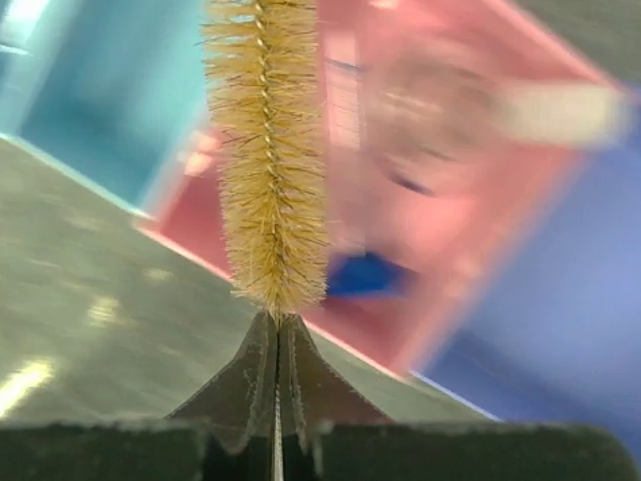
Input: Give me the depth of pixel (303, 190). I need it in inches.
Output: about 4.8 inches
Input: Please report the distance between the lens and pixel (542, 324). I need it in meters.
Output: about 0.348 meters
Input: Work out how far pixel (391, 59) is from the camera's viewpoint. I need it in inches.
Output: about 9.9 inches
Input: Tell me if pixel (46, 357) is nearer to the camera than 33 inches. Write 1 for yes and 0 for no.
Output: 1
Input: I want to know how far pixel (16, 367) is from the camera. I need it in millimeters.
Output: about 340 millimeters
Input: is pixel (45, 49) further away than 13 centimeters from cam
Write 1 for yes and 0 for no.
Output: 1
